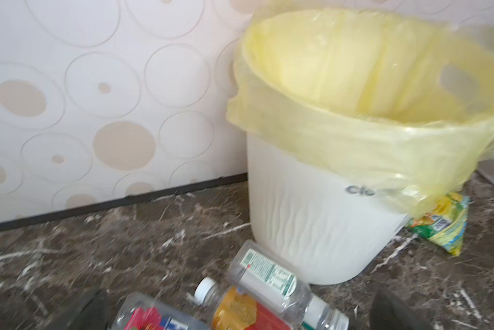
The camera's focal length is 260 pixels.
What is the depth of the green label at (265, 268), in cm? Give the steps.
True span ≈ 7.7 cm
Edge pixels: (245, 254), (294, 289)
Span in pixels = √((294 − 245)² + (289 − 254)²) = 60 px
Depth = focal length × true span / span in pixels = 260 × 7.7 / 60 = 33.4 cm
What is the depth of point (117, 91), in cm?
40.9
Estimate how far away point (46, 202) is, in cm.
50.1
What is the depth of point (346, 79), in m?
0.42
